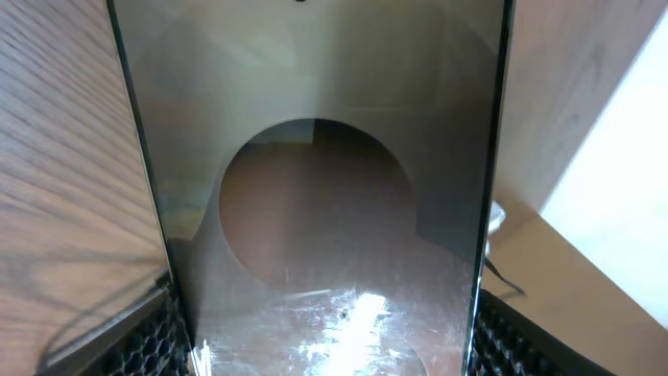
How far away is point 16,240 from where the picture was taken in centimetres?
16.8

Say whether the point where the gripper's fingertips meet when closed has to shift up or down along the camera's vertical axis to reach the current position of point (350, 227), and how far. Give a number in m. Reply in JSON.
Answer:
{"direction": "up", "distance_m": 0.024}

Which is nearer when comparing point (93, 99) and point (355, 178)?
point (355, 178)

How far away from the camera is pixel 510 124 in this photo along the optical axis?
1.265 ft

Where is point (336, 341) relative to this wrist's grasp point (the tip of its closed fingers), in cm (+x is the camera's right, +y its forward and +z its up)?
(0.1, -0.2, -0.8)

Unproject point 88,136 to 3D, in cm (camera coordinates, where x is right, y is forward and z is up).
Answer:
(-11.0, 14.9, 2.3)

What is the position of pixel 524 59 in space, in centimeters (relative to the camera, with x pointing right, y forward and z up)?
(16.4, 29.4, 11.3)

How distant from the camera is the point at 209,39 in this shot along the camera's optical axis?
0.235 feet

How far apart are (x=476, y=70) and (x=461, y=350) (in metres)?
0.073

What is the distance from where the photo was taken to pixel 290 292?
89 millimetres

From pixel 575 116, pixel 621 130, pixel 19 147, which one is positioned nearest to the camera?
pixel 19 147

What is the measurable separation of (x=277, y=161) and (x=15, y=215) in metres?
0.160

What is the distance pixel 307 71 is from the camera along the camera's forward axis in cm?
7.3

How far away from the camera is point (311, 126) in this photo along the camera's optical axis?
77mm

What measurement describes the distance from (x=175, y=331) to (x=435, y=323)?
70 millimetres

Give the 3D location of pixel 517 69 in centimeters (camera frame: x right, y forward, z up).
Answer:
(16.0, 30.0, 10.6)

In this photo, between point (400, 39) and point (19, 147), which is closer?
point (400, 39)

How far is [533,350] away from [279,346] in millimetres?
63

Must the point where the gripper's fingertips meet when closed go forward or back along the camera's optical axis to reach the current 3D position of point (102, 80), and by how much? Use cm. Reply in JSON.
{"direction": "forward", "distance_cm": 4.0}

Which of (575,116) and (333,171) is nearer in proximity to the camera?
(333,171)

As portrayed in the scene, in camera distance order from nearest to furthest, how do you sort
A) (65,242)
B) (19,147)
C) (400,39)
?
1. (400,39)
2. (19,147)
3. (65,242)

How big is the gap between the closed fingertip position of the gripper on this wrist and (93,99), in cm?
12.9

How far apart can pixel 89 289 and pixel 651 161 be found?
2.422 feet

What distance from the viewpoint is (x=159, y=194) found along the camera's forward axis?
81 mm

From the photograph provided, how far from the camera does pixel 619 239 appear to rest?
0.717 m

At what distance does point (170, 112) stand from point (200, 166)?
0.014m

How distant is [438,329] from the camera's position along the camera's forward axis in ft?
0.300
